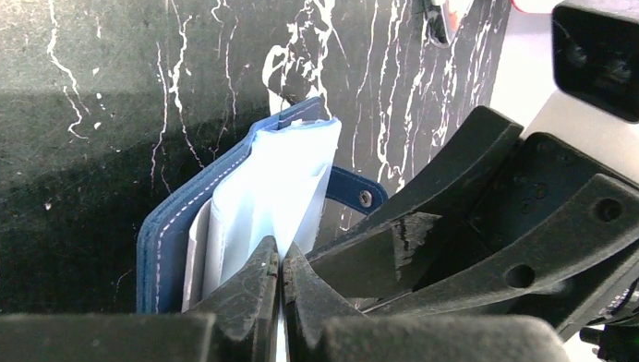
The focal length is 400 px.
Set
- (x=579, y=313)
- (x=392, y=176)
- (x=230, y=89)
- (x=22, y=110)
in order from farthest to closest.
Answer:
(x=392, y=176) > (x=230, y=89) > (x=579, y=313) > (x=22, y=110)

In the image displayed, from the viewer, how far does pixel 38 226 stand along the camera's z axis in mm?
113

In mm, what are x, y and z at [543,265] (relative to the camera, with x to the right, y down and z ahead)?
(73, 28, 135)

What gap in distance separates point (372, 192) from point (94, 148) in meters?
0.14

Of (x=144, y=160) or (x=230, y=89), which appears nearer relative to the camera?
(x=144, y=160)

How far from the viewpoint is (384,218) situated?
17.5 centimetres

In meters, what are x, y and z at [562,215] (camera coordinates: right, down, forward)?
(0.081, 0.012, 0.139)

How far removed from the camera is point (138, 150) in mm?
138

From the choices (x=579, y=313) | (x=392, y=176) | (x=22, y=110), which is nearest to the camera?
(x=22, y=110)

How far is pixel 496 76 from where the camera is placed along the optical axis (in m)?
0.63

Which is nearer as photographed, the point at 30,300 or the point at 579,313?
the point at 30,300

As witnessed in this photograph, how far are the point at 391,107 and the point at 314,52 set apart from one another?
120mm

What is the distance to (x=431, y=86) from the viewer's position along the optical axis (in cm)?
39.0

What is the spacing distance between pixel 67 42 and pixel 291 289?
0.10 m

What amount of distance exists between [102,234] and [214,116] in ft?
0.21

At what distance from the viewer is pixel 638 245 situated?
0.13 meters

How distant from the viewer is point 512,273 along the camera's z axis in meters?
0.14

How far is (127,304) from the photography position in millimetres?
147

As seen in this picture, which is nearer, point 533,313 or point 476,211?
point 533,313

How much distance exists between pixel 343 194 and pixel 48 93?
14.9 cm

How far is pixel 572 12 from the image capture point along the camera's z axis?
15.3 centimetres

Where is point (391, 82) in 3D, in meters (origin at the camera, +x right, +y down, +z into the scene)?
(0.054, -0.074, 0.312)

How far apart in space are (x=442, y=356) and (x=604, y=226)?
4.96 inches
